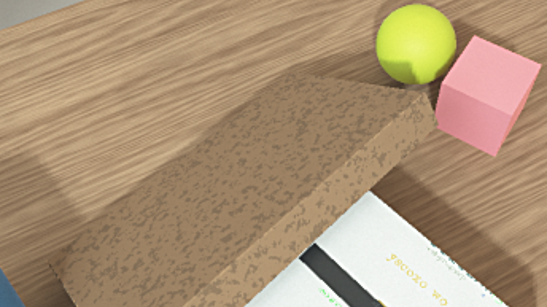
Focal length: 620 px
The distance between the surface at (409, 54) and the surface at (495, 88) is 1.7 in.
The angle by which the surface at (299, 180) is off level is 35°.
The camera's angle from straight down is 32°.
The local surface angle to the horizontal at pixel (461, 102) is 89°.
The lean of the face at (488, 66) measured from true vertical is 90°.
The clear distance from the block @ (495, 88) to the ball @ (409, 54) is 0.2 in.
